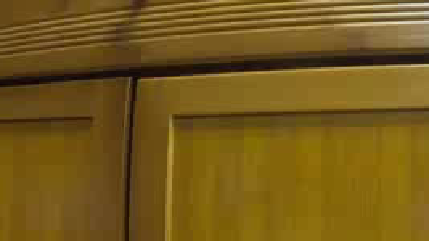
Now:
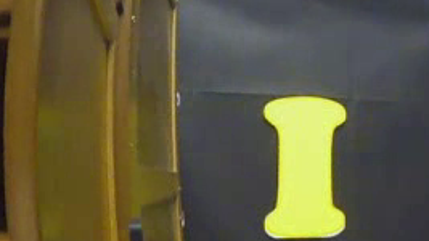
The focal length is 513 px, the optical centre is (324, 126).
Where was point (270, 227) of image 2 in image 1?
out of view
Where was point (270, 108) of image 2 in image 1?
out of view
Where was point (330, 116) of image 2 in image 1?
out of view
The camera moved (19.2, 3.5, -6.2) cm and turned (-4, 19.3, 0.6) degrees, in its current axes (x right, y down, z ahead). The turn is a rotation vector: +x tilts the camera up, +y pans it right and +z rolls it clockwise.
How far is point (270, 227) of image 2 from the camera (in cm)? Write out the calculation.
Same point in image 1: out of view, so can't triangulate
Depth by eye ≈ 102.5 cm
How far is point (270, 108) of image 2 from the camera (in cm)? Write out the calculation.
Same point in image 1: out of view, so can't triangulate
Depth by eye ≈ 105.3 cm
